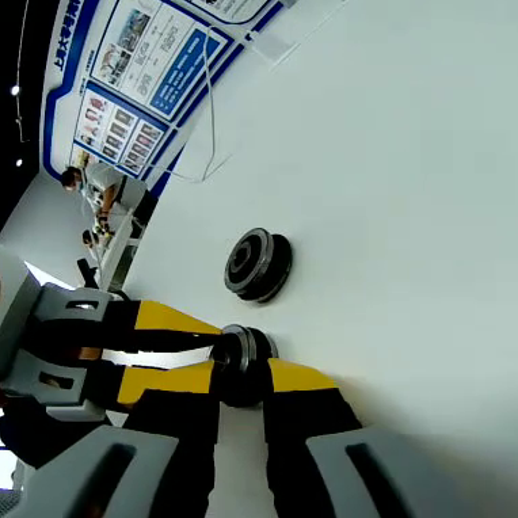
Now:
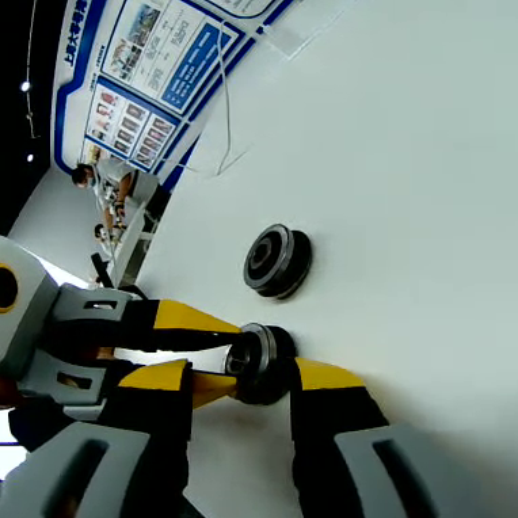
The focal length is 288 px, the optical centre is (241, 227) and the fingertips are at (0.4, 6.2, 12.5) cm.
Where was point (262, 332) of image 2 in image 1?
[242, 334]
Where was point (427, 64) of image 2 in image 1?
[410, 67]
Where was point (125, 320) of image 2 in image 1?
[106, 321]
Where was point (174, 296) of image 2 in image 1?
[155, 297]
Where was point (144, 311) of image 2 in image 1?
[125, 311]
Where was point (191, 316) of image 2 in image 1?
[172, 317]
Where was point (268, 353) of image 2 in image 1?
[248, 354]
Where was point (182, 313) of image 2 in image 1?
[163, 314]
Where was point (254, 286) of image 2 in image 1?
[234, 290]
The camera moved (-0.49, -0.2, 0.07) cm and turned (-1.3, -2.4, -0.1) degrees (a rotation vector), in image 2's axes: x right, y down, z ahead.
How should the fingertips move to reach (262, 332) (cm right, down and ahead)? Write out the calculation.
Match in image 1: (242, 334)
Lens distortion: too large to triangulate
Depth ≈ 13.1 cm
Right of the camera ≈ 1.0 cm
Down from the camera ≈ 5.1 cm
Offset = (right, down, depth) - fingertips = (1.0, 5.1, 13.1) - (0.4, 6.2, 12.5) = (0.6, -1.1, 0.6) cm
Is that point where the fingertips would close? maybe
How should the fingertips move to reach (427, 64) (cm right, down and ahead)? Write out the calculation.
Match in image 1: (410, 67)
Lens distortion: too large to triangulate
Depth ≈ 13.4 cm
Right of the camera ≈ 12.0 cm
Down from the camera ≈ -10.5 cm
Offset = (right, down, depth) - fingertips = (12.0, -10.5, 13.4) - (0.4, 6.2, 12.5) = (11.6, -16.7, 0.9) cm
Is that point where the fingertips would close? no
